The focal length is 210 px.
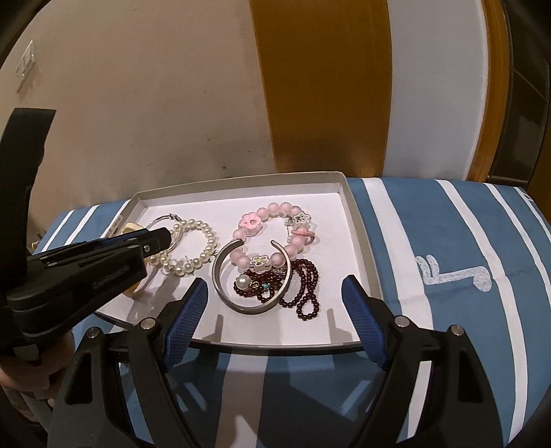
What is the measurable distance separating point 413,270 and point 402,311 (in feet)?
0.15

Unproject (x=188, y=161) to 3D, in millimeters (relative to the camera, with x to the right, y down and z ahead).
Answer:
(-141, -103, 320)

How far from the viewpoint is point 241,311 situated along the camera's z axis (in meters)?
0.16

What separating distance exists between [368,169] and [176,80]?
0.31m

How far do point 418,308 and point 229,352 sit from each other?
0.507ft

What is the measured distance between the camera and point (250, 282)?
0.556 feet

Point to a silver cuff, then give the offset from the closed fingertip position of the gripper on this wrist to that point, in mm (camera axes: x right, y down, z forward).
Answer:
(251, 276), offset (-20, 7, 46)

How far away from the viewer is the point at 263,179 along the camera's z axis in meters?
0.25

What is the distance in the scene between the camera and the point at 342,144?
263mm

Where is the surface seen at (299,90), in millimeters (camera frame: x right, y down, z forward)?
(30, -161, 218)

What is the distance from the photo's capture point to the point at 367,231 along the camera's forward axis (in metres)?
0.20

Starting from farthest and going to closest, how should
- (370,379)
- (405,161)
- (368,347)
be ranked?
(405,161)
(370,379)
(368,347)

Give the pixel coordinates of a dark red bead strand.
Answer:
(303, 286)

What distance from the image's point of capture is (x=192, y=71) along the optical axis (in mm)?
216

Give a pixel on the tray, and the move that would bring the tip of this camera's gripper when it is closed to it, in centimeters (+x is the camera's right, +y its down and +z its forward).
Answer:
(358,241), offset (7.5, -2.1, 5.3)

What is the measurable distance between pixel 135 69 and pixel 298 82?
24.3cm

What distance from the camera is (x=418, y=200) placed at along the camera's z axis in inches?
9.03

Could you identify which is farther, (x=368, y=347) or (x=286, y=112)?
(x=286, y=112)

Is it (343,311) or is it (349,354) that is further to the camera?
(343,311)

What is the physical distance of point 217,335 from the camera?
0.15m
